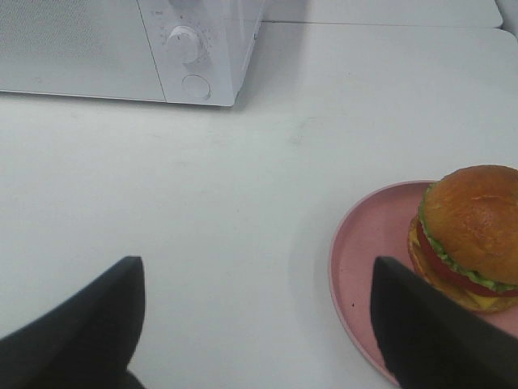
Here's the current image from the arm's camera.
from the fingertips, is the burger at x=469, y=235 under 13 centimeters away
(Y/N)

N

how far away is the flat pink plate at x=372, y=243 from the camera in this shot
No need to be exact.

The camera is 40 centimeters from the flat pink plate at x=372, y=243.

Left or right of the claw is the flat pink plate at x=372, y=243?

It's right for the flat pink plate at x=372, y=243.

